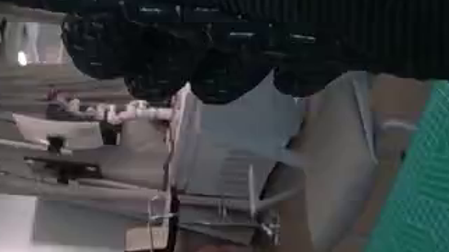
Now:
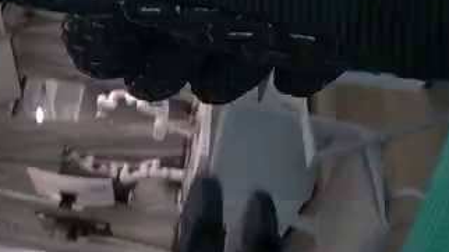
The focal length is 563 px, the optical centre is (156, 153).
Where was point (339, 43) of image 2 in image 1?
on the gripper
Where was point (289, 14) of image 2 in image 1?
on the gripper
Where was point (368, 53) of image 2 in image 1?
on the gripper
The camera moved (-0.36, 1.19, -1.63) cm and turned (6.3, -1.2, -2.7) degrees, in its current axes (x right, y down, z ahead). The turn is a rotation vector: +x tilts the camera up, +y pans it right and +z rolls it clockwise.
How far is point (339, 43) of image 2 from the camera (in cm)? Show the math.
In image 1: it moves with the camera, so can't triangulate
Estimated depth ≈ 6.6 cm
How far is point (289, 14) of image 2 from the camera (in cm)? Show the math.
In image 1: it moves with the camera, so can't triangulate
Estimated depth ≈ 6.6 cm
